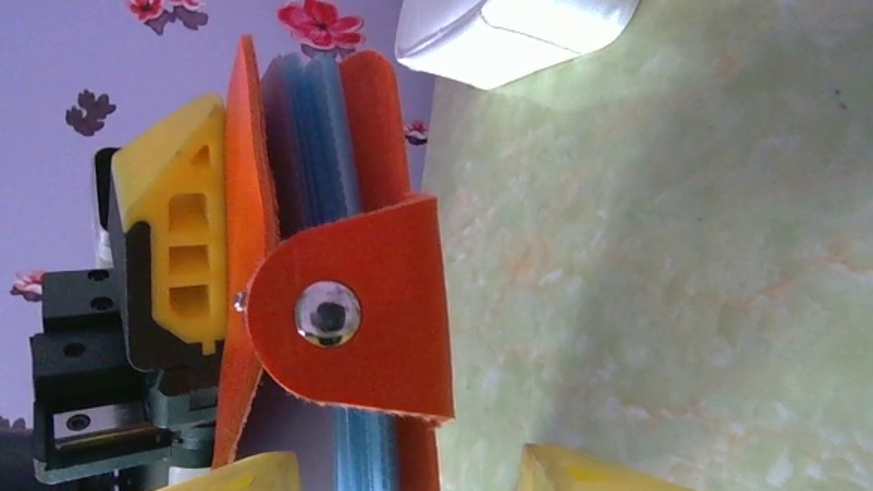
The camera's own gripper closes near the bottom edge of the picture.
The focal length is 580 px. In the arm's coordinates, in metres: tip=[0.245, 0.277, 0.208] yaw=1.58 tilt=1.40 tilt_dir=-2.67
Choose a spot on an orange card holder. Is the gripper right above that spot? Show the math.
Orange card holder: at (383, 253)
Spot straight below the gripper: right of the image
Offset right in the image ≈ 0.018 m (as if seen from straight overhead; perspective puts the point's pixel left of the landing spot)
Offset up in the image ≈ 0.029 m
Image right, in the arm's axes = (cos(yaw), sin(yaw)) = (cos(1.58), sin(1.58)) = (-0.009, 1.000)
Image up, in the arm's axes = (-sin(yaw), cos(yaw)) = (-1.000, -0.009)
Move = offset right · image right + offset up · image up = 0.018 · (-0.009, 1.000) + 0.029 · (-1.000, -0.009) = (-0.029, 0.018) m
New position = tip + move = (0.245, 0.277) + (-0.029, 0.018) = (0.216, 0.295) m
Distance to move = √((-0.029)² + 0.018²) = 0.034 m
Lined up (within 0.02 m)? 0.034 ≥ 0.02, so no
